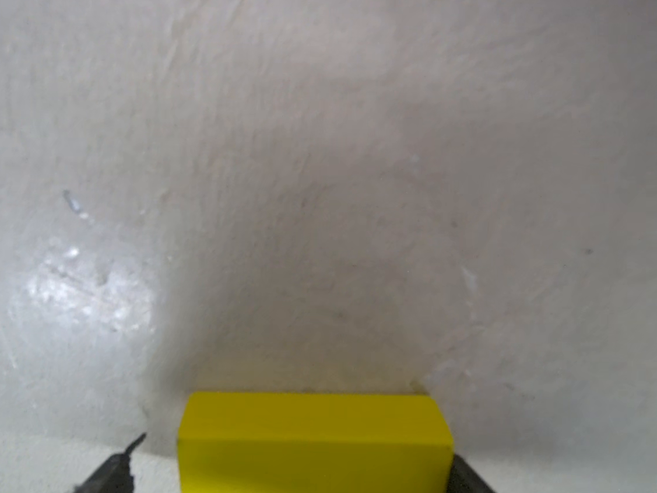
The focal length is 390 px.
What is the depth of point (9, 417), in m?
0.10
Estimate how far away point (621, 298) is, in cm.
9.0
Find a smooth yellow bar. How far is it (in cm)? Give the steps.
Location: (297, 469)
Edges: (179, 465), (448, 470)
Size in pixels = √((448 - 179)² + (470 - 465)²) = 269 px
Physical size ≈ 5.9 cm
Depth = focal length · physical size / size in pixels = 390 · 5.9 / 269 = 8.6 cm
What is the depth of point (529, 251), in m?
0.09
